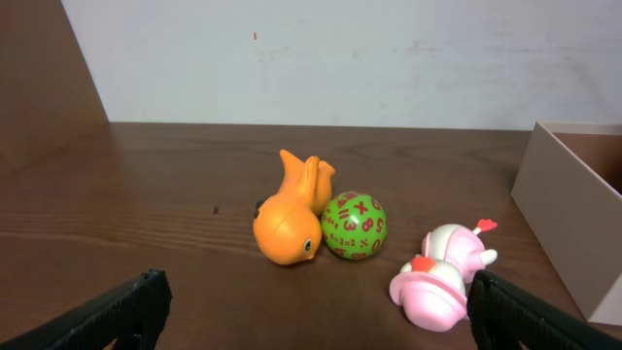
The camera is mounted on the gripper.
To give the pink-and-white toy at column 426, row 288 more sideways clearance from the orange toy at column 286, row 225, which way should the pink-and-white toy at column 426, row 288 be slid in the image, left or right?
right
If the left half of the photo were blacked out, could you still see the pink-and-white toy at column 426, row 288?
yes
